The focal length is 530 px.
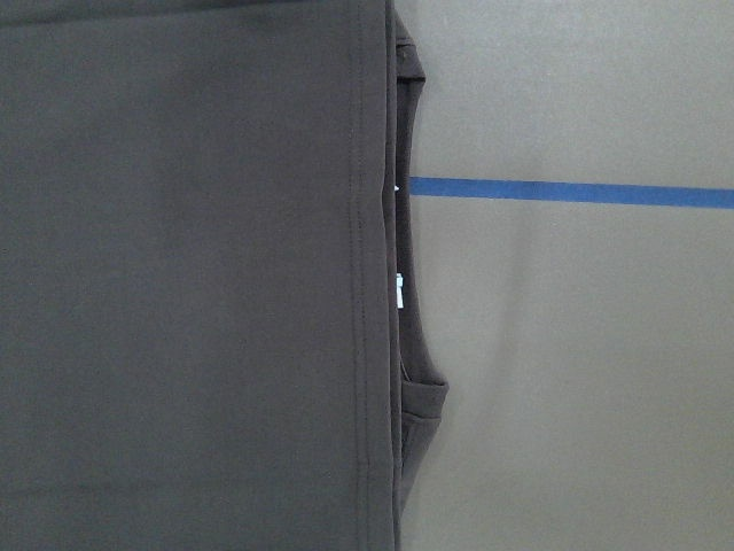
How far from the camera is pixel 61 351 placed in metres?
0.309

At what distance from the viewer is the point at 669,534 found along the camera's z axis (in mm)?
281

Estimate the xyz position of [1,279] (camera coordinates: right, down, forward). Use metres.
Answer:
(-0.217, 0.003, 0.312)

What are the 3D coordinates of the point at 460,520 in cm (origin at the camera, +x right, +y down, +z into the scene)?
(5.0, 13.5, 29.1)

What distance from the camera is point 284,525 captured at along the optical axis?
0.975ft

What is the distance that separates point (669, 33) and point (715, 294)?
0.139 m

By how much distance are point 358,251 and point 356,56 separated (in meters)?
0.105

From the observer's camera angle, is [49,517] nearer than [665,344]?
No

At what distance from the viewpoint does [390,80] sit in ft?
0.927

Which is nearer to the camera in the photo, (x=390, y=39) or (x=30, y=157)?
(x=390, y=39)

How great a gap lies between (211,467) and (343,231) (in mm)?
153

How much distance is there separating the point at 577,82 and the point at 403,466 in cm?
22.7

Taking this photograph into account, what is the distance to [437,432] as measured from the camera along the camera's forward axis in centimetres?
29.2

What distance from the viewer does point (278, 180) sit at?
0.292 meters

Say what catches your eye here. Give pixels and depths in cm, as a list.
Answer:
- collar [422, 402]: 28.5 cm

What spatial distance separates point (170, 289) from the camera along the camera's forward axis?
30.1cm

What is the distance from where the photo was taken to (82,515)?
1.009 ft
